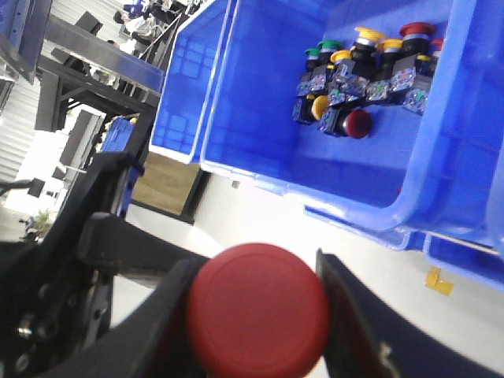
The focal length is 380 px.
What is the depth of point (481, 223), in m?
0.27
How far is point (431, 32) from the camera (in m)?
0.43
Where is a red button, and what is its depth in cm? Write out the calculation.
Location: (257, 309)
Edge pixels: (187, 310), (327, 310)
Span in pixels = 327 - 187 = 140 px
Real span: about 3.7 cm
Depth = focal length * real span / span in pixels = 380 * 3.7 / 140 = 10.0 cm
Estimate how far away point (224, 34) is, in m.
0.62
